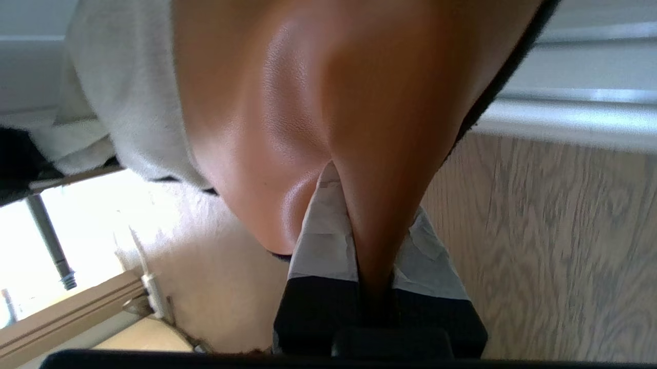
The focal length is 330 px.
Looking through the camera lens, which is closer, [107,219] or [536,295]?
[536,295]

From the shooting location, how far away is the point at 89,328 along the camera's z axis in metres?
1.246

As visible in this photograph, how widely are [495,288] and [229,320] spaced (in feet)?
2.676

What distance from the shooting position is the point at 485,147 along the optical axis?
0.348 m

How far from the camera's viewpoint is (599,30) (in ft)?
0.712

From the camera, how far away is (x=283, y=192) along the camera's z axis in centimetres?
15.3

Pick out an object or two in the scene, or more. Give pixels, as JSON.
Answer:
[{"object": "cushion", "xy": [333, 91]}]

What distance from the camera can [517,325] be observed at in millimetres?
390

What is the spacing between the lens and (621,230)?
0.981 ft

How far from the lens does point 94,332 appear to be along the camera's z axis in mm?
1255

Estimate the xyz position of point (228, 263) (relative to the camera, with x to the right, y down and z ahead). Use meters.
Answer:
(-0.269, 0.207, 0.869)

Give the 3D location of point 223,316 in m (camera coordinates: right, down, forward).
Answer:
(-0.326, 0.402, 1.004)

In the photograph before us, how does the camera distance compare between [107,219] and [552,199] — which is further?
[107,219]

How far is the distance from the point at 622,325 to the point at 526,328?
90mm

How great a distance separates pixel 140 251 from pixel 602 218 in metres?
1.470

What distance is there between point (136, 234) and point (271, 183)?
1.381 m

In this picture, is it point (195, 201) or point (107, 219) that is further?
point (107, 219)

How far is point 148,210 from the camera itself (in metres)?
1.138
